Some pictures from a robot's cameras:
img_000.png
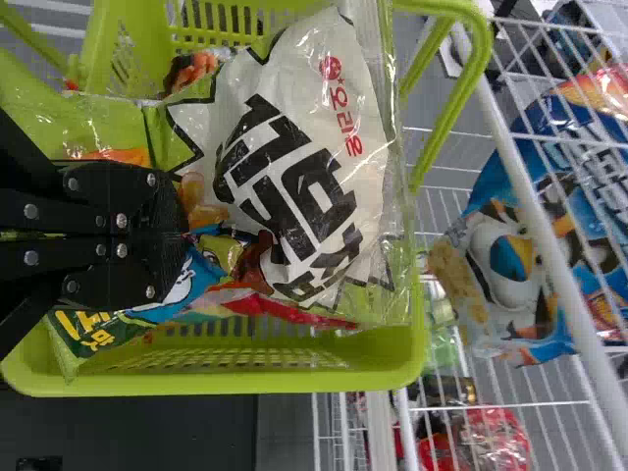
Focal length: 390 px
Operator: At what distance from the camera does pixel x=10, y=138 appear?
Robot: The depth at pixel x=10, y=138 is 94 mm.
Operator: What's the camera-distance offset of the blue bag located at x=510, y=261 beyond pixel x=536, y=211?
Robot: Relative to the camera, the blue bag located at x=510, y=261 is deeper than pixel x=536, y=211 by 174 mm.
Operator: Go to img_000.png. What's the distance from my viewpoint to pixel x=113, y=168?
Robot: Looking through the camera, pixel x=113, y=168 is about 126 mm away.
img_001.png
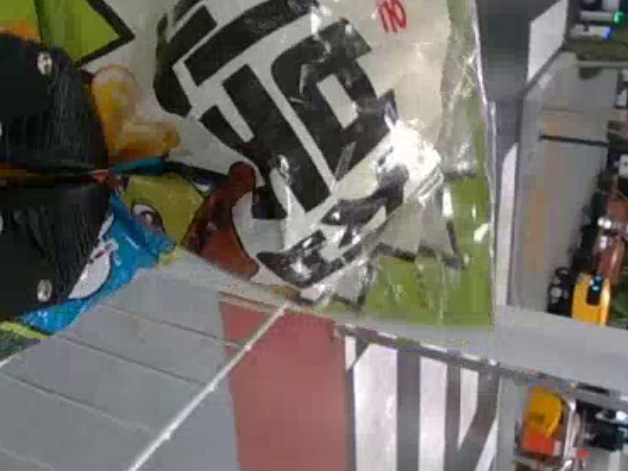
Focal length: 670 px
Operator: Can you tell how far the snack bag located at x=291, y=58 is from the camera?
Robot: Seen from the camera, the snack bag located at x=291, y=58 lies at a depth of 169 mm.
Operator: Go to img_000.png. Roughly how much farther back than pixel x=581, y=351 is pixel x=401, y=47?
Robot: The extra depth of pixel x=401, y=47 over pixel x=581, y=351 is 1776 mm.
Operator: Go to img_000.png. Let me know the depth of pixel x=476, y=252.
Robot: From the lens, pixel x=476, y=252 is about 463 mm away.
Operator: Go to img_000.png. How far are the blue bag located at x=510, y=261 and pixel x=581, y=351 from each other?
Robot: As the crow flies, the blue bag located at x=510, y=261 to pixel x=581, y=351 is 229 mm.
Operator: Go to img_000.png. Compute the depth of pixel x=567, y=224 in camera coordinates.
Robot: From where the picture was taken, pixel x=567, y=224 is about 381 mm away.
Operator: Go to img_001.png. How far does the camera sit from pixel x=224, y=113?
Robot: The distance between the lens and pixel x=224, y=113 is 174 mm.
